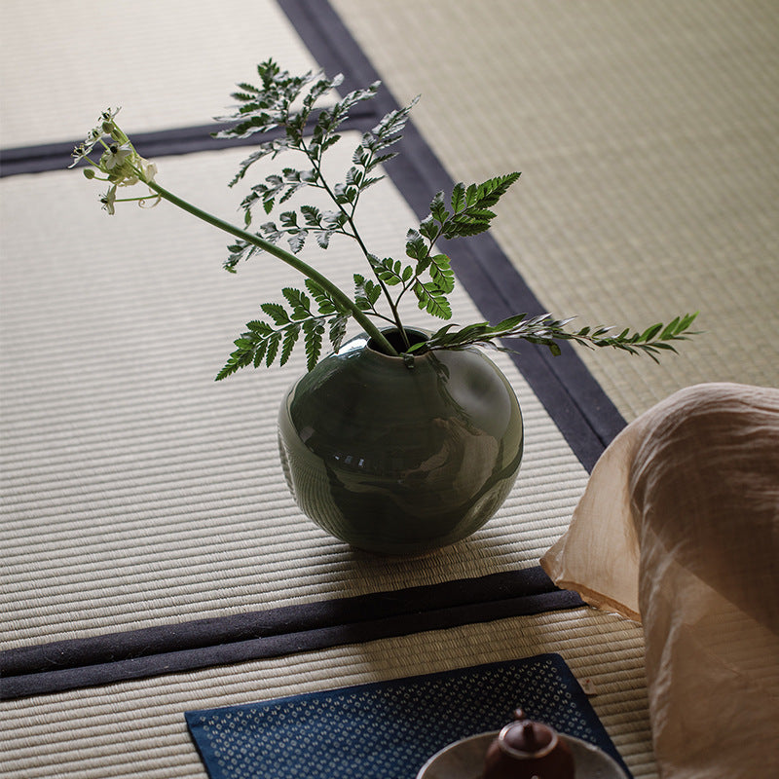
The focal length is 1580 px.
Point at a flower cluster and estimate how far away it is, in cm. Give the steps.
Pixel: (115, 162)
Endpoints: (93, 128), (142, 204)
Size in the image = √((142 - 93)² + (204 - 128)²) = 90 px
Physical size ≈ 7.1 cm
Distance from the camera = focal length · physical size / size in the image = 1580 · 7.1 / 90 = 124.6 cm
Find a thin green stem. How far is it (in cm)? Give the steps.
Pixel: (284, 259)
Endpoints: (148, 181), (397, 352)
Size in the image = √((397 - 148)² + (352 - 181)²) = 302 px
Physical size ≈ 24.4 cm
Distance from the camera = focal length · physical size / size in the image = 1580 · 24.4 / 302 = 127.7 cm
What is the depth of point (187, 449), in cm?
159.6
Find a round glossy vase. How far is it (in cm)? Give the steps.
Pixel: (401, 445)
Endpoints: (280, 449), (522, 441)
Size in the image = √((522 - 280)² + (449 - 441)²) = 242 px
Physical size ≈ 20.4 cm
Distance from the camera = focal length · physical size / size in the image = 1580 · 20.4 / 242 = 133.2 cm
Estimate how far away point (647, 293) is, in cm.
181.1
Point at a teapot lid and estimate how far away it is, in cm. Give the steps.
Pixel: (527, 738)
Endpoints: (499, 734), (556, 741)
Size in the image = √((556 - 499)² + (741 - 734)²) = 57 px
Physical size ≈ 4.1 cm
Distance from the camera = focal length · physical size / size in the image = 1580 · 4.1 / 57 = 113.6 cm
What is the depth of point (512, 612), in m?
1.414
